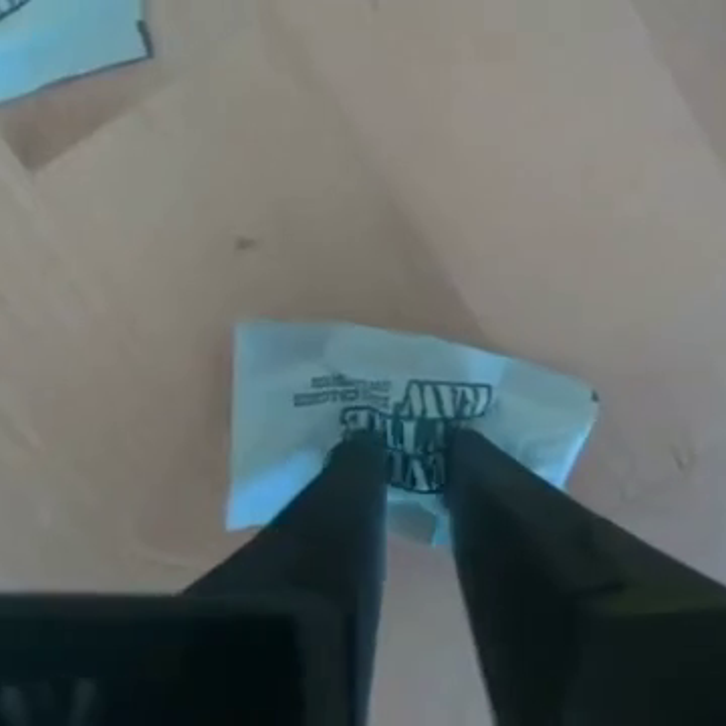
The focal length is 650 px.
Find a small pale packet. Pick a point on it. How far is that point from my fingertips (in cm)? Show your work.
Where the fingertips would meet: pixel (422, 470), depth ≈ 10.9 cm
Small pale packet: pixel (335, 380), depth ≈ 9.9 cm
Forward = object depth - fingertip depth = 9.9 - 10.9 = -1.0 cm
Right of the fingertips ≈ -1.4 cm
Down from the fingertips ≈ -1.5 cm
Straight-line distance = sqrt(forward^2 + right^2 + down^2) = sqrt((-1.0)^2 + (-1.4)^2 + (-1.5)^2) = 2.3 cm
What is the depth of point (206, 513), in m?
0.099
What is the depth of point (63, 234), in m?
0.096
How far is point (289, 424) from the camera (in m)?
0.100
